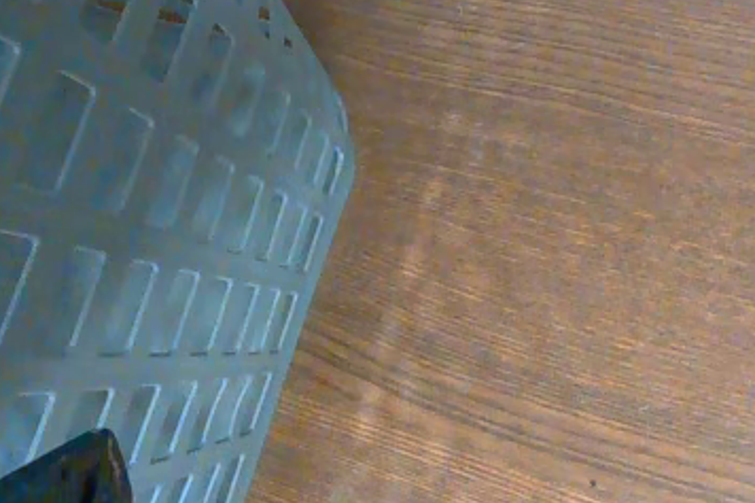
1. The gripper needs to line up with the grey slotted basket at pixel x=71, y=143; what side-to-side move does that take in mm? Tell me briefly.
91 millimeters left, approximately.
2. I need the approach-axis distance from the fingertips to the grey slotted basket. Use mm. Answer in a sentence.
That'd be 78 millimeters.
3. Work out whether, in its camera frame, the gripper shifts up or down to point straight at the grey slotted basket. Answer in a sentence.
It has to go up to point at the grey slotted basket.
